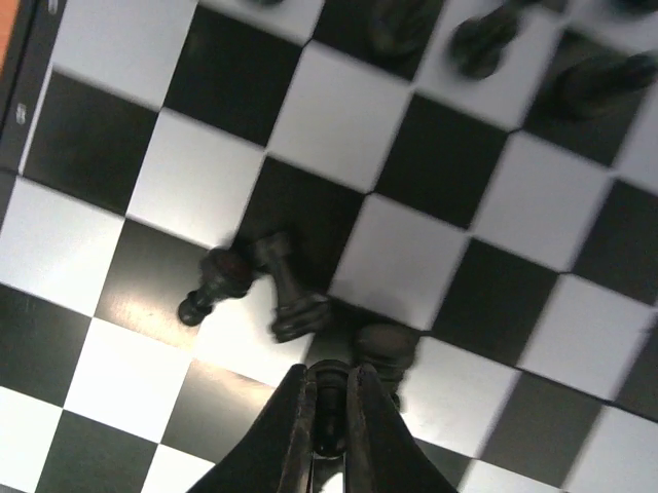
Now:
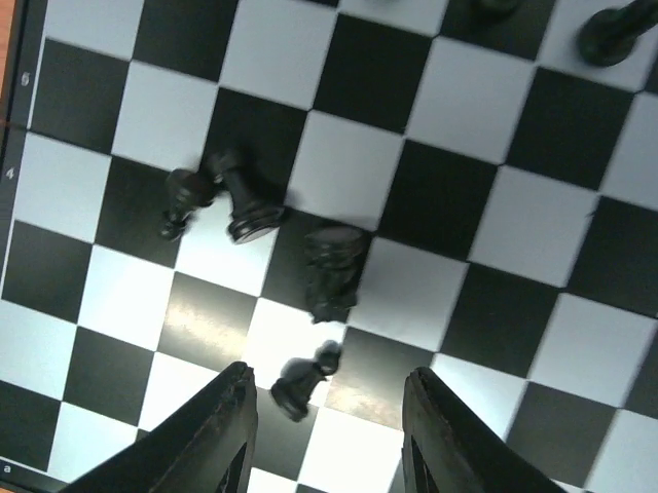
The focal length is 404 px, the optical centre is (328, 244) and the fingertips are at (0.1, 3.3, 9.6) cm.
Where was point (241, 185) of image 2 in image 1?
[289, 277]
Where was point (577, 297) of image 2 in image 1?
[620, 410]
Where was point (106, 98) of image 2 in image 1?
[125, 149]
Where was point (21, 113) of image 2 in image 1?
[11, 153]
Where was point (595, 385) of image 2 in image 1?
out of view
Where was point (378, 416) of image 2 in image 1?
out of view
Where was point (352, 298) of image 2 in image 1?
[395, 401]
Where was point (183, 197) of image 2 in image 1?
[216, 284]
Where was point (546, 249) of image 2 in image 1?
[597, 361]
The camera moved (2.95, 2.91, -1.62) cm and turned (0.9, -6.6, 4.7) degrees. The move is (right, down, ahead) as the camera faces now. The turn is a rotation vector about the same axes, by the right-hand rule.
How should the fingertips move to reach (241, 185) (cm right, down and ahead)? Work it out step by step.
Same point in image 1: (289, 277)
Lens distortion: small
Corrected for the turn = (289, 277) rotated by (-0.9, 6.6, -4.7) degrees = (339, 284)
Parallax in y = 284 − 185 = 99 px
Pixels from centre = 284 − 244 = 40 px
Depth = (focal length × move down − pixels from centre × move ahead) ÷ parallax = (404 × 2.91 − 40 × (-1.62)) ÷ 99 = (1175.64 − (-64.8)) ÷ 99 = 1240.44 ÷ 99 = 12.5 cm
Right of the camera = (x − centre x) × depth ÷ focal length = (241 − 328) × 12.5 ÷ 404 = -2.7 cm
Down from the camera = (y − centre y) × depth ÷ focal length = (185 − 244) × 12.5 ÷ 404 = -1.8 cm
From the fingertips = (right, down, depth) − fingertips = (-2.7, -1.8, 12.5) − (0.1, 3.3, 9.6) = (-2.8, -5.1, 2.9) cm
Between the fingers? no
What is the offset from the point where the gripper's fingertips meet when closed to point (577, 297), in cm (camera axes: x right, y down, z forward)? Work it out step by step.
Same point in image 1: (620, 410)
Lens distortion: small
Corrected for the turn = (620, 410) rotated by (-0.9, 6.6, -4.7) degrees = (715, 405)
Parallax in x = 715 − 577 = 138 px
Pixels from centre = 715 − 328 = 387 px
Depth = (focal length × move right − pixels from centre × move ahead) ÷ parallax = (404 × 2.95 − 387 × (-1.62)) ÷ 138 = (1191.8 − (-626.94)) ÷ 138 = 1818.74 ÷ 138 = 13.2 cm
Right of the camera = (x − centre x) × depth ÷ focal length = (577 − 328) × 13.2 ÷ 404 = 8.1 cm
Down from the camera = (y − centre y) × depth ÷ focal length = (297 − 244) × 13.2 ÷ 404 = 1.7 cm
From the fingertips = (right, down, depth) − fingertips = (8.1, 1.7, 13.2) − (0.1, 3.3, 9.6) = (8.0, -1.6, 3.6) cm
Between the fingers? no
